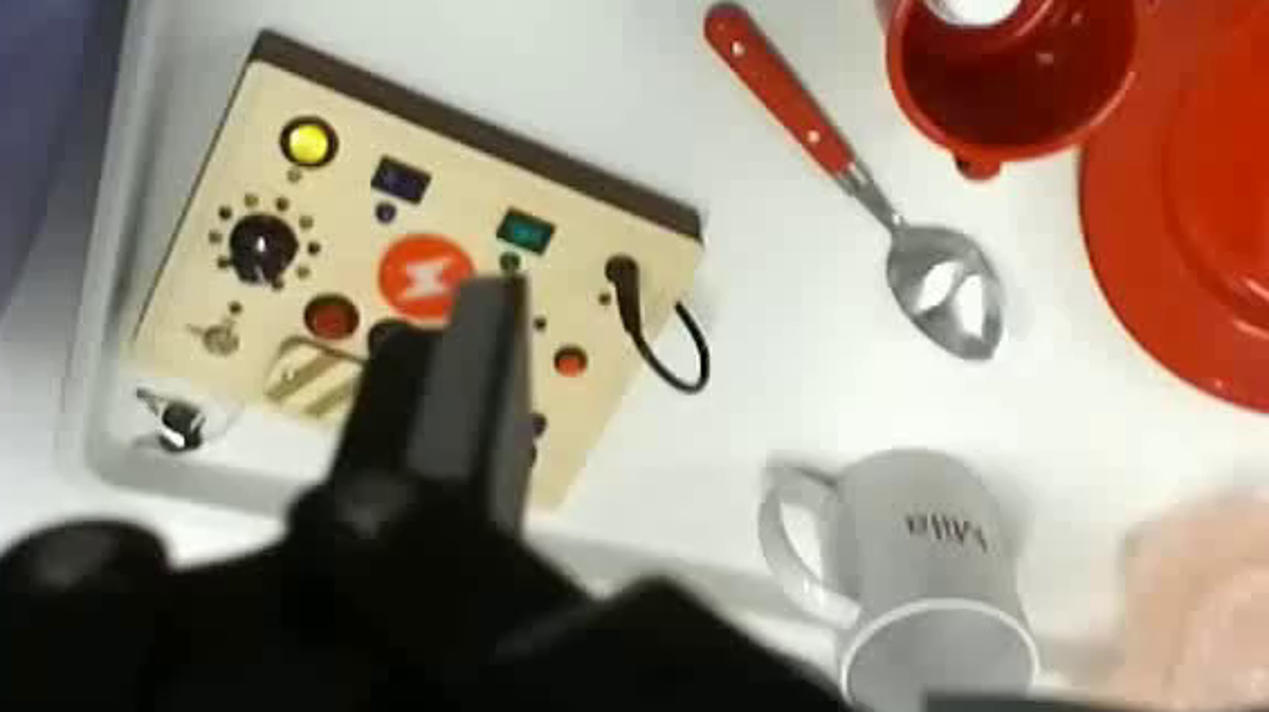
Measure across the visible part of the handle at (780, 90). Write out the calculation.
True size ~ 8.7 cm
Edges: (713, 10), (847, 170)
Apparent size = sqrt((847 - 713)**2 + (170 - 10)**2) = 209 px
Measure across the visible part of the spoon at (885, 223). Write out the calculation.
True size ~ 18.0 cm
Edges: (710, 45), (1001, 341)
Apparent size = sqrt((1001 - 710)**2 + (341 - 45)**2) = 415 px
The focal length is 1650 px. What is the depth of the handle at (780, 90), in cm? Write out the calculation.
Distance from the camera = focal length * true size / apparent size = 1650 * 8.7 / 209 = 68.7 cm
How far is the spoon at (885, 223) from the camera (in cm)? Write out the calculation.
Distance from the camera = focal length * true size / apparent size = 1650 * 18.0 / 415 = 71.6 cm
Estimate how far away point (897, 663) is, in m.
0.722
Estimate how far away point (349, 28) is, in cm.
65.1
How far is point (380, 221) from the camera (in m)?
0.660
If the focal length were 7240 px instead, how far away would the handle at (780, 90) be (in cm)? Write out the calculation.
Distance from the camera = focal length * true size / apparent size = 7240 * 8.7 / 209 = 301.4 cm
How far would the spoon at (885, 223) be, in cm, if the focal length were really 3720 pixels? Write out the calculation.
Distance from the camera = focal length * true size / apparent size = 3720 * 18.0 / 415 = 161.3 cm
